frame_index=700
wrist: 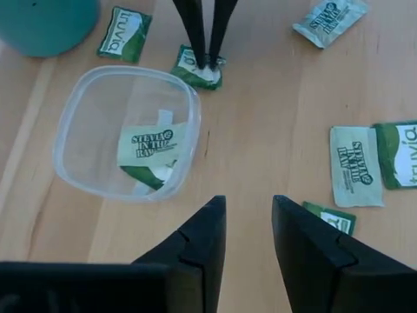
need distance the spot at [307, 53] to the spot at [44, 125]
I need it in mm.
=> 232 mm
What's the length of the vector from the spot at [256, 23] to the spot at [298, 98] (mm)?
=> 79 mm
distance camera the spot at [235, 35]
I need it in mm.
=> 245 mm
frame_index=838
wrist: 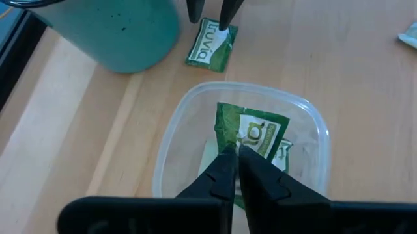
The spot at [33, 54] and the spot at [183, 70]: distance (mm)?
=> 194 mm
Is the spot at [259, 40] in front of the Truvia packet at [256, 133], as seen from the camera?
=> No
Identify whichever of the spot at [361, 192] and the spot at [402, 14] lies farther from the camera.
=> The spot at [402, 14]
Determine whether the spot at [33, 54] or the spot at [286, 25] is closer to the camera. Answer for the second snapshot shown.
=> The spot at [286, 25]
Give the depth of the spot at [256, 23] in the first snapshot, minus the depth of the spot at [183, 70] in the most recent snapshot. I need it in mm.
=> 47 mm
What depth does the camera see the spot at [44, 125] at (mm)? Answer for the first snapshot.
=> 244 mm
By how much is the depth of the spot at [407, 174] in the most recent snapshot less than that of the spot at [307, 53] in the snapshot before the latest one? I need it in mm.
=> 95 mm
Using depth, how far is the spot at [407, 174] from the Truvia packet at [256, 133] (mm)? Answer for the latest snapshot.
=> 107 mm
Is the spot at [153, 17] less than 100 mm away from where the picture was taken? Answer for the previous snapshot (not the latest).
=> No
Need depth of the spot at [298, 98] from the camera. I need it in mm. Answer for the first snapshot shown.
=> 222 mm
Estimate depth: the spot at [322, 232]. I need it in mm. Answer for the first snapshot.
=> 73 mm
